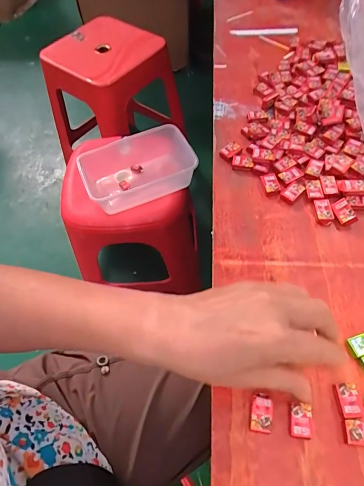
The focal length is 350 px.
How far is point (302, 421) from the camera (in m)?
0.266
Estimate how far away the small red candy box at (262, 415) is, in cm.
27.5
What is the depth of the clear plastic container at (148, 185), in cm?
79.4
